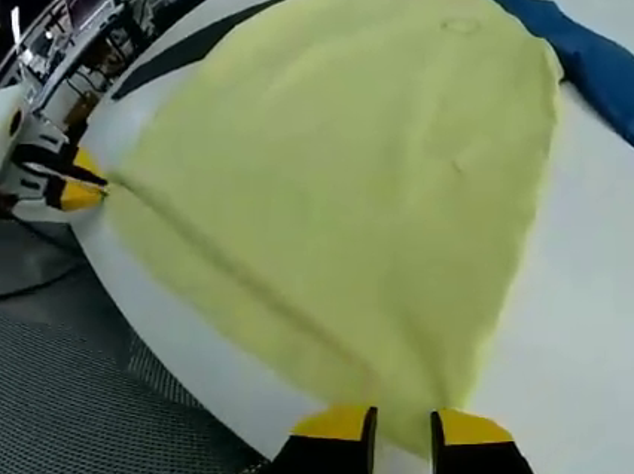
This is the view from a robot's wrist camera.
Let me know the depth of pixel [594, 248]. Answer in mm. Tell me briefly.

From the viewpoint of this photo, pixel [594, 248] is 106 mm away.

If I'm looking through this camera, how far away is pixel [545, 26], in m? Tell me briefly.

Relative to the camera, pixel [545, 26] sits at a depth of 0.174 m.

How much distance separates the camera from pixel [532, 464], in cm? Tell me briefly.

The range from the camera to pixel [532, 464] is 8.0 cm.

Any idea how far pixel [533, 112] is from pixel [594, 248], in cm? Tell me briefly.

The direct distance between pixel [533, 112] and pixel [594, 248] works out to 9.4 cm.

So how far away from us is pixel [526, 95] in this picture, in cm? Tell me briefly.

Pixel [526, 95] is at a depth of 15.4 cm.

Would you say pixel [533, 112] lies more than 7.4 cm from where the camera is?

yes

